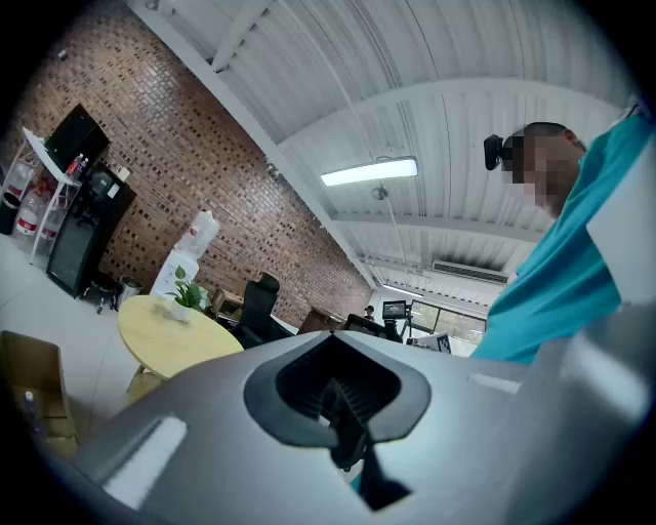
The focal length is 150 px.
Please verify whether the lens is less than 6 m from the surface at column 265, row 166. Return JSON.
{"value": true}
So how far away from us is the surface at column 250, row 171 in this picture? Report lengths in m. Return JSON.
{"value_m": 2.24}
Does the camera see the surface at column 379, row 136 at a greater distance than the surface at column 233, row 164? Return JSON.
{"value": false}
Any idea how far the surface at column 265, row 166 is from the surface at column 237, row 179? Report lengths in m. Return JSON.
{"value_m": 0.59}
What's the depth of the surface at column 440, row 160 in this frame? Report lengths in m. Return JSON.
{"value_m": 1.57}
